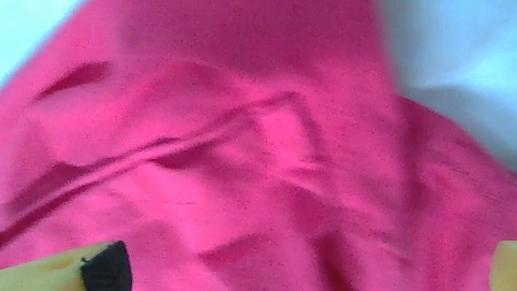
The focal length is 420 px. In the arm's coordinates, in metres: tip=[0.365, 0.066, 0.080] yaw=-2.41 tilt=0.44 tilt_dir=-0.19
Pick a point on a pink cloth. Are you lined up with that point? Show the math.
Pink cloth: at (211, 119)
Going straight down, the gripper lands at: (348, 196)
Error right in the picture ~ -0.047 m
Error up in the picture ~ 0.024 m
Picture right, in the arm's axes = (cos(yaw), sin(yaw)) = (cos(-2.41), sin(-2.41)) = (-0.744, -0.668)
Picture up, in the arm's axes = (-sin(yaw), cos(yaw)) = (0.668, -0.744)
Move = error right * picture right + error up * picture up = -0.047 * (-0.744, -0.668) + 0.024 * (0.668, -0.744) = (0.051, 0.014) m
New position = tip + move = (0.365, 0.066) + (0.051, 0.014) = (0.416, 0.080) m
Distance to move = sqrt(0.051**2 + 0.014**2) = 0.053 m
Lined up (within 0.02 m)? 0.053 >= 0.02, so no
